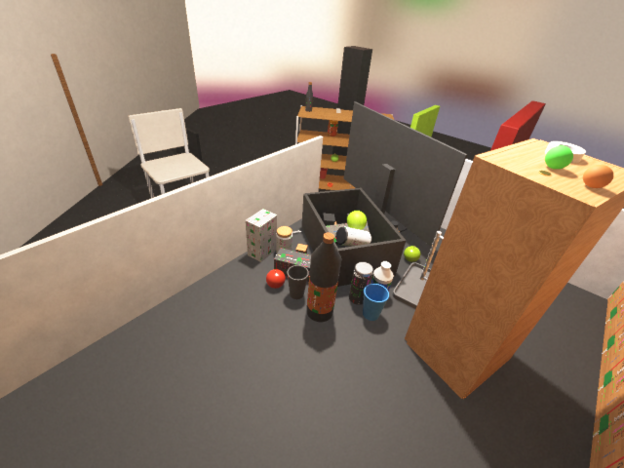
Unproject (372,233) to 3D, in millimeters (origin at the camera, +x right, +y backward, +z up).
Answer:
(250, -1341, 2)

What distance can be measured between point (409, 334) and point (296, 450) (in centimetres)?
44.6

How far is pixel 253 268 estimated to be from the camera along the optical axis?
1215 mm

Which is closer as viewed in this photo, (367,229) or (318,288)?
(318,288)

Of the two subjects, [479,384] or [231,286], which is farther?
[231,286]

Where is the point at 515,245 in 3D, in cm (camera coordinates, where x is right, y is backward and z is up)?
(39.1, -62.9, -2.2)

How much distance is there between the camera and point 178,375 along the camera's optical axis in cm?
86.8

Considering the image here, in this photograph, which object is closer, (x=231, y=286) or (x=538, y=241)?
(x=538, y=241)

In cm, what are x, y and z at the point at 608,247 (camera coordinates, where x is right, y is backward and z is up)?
(107.9, -118.9, -4.8)

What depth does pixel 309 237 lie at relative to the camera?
53.00 inches

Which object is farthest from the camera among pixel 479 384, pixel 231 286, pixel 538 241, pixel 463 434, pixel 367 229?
pixel 367 229

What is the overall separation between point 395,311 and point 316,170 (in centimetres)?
100.2

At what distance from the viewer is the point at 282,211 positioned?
1756 mm

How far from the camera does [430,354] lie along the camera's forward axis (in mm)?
920

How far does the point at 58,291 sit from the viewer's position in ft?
3.347

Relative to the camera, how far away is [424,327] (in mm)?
908

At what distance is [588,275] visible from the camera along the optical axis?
1270 millimetres

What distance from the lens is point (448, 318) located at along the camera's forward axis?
32.54 inches

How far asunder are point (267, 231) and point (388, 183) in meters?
0.549

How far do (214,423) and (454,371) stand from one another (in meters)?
0.622

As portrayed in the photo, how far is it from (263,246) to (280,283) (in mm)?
176

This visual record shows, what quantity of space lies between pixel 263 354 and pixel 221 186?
723mm

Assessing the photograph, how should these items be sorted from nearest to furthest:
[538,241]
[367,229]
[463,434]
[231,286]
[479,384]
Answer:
1. [538,241]
2. [463,434]
3. [479,384]
4. [231,286]
5. [367,229]
